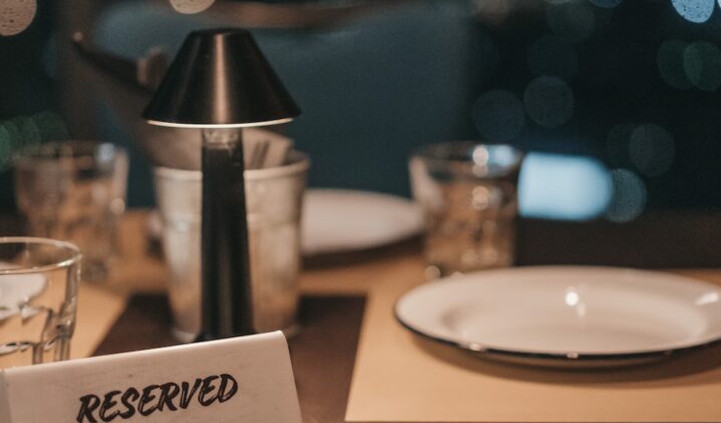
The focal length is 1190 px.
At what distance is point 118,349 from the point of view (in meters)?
1.12

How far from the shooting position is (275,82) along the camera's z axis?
103cm

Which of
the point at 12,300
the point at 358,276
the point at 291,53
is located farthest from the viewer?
the point at 291,53

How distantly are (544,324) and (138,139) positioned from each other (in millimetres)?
451

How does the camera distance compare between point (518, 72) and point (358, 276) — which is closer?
point (358, 276)

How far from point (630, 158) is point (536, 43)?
434mm

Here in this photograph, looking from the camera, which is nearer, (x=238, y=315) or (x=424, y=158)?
(x=238, y=315)

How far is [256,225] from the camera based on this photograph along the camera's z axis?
114 cm

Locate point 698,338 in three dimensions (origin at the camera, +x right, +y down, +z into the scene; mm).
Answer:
(299, 113, 1054)

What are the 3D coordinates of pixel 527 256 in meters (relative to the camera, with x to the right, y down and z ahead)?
(0.21, 0.06, 1.48)

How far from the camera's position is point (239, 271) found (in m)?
1.05

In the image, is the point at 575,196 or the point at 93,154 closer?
the point at 93,154

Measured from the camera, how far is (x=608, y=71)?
3.23 m

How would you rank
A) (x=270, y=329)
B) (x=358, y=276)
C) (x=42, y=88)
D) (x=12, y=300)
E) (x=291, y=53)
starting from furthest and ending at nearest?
(x=42, y=88) → (x=291, y=53) → (x=358, y=276) → (x=270, y=329) → (x=12, y=300)

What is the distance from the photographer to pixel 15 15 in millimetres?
3014

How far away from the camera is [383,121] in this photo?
7.31 ft

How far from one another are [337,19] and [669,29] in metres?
1.20

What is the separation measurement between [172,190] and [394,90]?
1.12 meters

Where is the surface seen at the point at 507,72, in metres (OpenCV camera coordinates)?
(0.40, -0.38, 3.28)

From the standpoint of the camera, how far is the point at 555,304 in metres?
1.26

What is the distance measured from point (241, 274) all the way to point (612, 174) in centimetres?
248

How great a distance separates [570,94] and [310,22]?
1129 mm

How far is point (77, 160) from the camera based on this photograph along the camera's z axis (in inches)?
54.3
